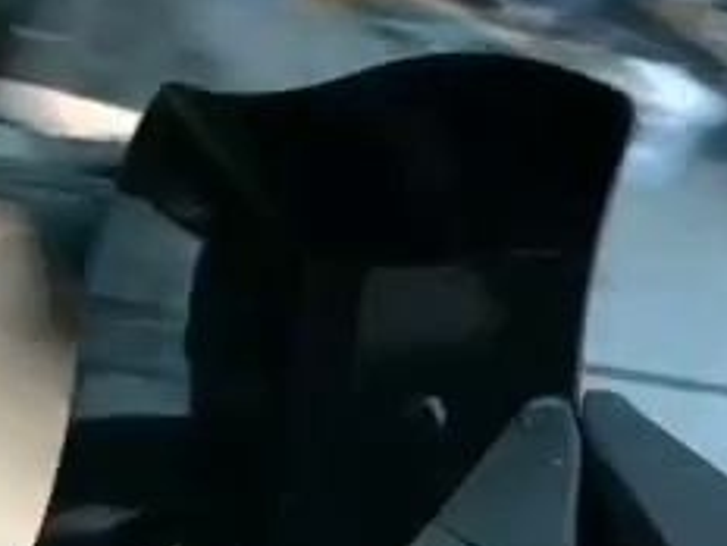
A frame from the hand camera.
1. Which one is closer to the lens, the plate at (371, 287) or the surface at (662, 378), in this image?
It looks like the plate at (371, 287) is nearer.
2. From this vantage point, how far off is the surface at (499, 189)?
I'd say 15.6 centimeters.
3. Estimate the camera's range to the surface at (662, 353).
It's about 377.7 centimeters away.
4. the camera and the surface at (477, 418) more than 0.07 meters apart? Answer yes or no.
yes
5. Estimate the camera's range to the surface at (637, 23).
Maybe 425.7 centimeters.
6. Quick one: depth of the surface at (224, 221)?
It's roughly 17.8 centimeters from the lens.
